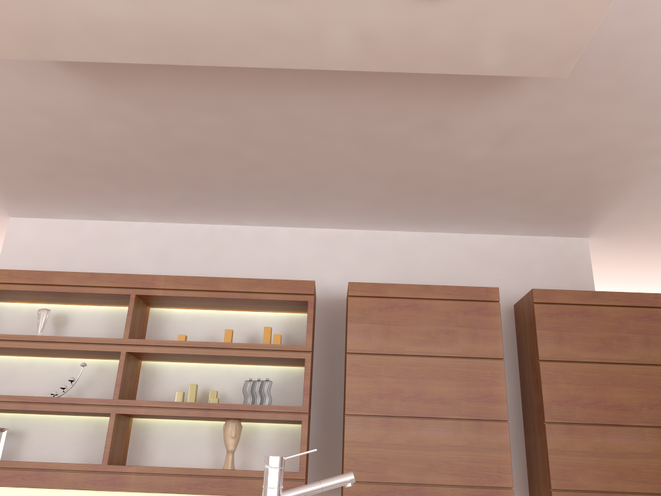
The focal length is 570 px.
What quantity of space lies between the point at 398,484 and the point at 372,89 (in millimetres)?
2029

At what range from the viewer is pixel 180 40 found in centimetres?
205

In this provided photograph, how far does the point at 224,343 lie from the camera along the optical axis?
130 inches

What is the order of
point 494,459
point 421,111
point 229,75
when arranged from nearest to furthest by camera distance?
point 229,75 → point 421,111 → point 494,459

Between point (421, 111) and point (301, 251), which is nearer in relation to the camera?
point (421, 111)

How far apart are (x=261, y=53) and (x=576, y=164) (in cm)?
183

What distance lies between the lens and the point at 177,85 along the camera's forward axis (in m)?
2.52

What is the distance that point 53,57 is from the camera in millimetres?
2160

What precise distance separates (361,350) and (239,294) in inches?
31.1

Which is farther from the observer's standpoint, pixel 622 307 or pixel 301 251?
pixel 301 251

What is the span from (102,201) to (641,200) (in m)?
3.32

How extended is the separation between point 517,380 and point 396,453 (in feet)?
3.29

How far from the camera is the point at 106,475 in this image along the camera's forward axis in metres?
3.03

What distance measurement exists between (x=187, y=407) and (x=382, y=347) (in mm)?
1138

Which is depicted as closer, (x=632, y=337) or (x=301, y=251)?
(x=632, y=337)

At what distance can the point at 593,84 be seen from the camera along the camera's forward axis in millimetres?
2412

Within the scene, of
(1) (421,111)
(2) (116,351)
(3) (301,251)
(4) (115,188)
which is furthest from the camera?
(3) (301,251)

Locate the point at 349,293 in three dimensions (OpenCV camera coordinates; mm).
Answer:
(113, 270, 3401)

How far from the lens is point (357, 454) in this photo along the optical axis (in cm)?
308

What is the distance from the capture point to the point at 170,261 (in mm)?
3859

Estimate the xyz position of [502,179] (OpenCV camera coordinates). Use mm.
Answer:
(965, -382, 3211)

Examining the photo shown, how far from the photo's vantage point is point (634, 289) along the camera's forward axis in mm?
4959

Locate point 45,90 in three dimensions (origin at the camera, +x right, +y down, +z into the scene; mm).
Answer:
(-1288, -713, 2587)
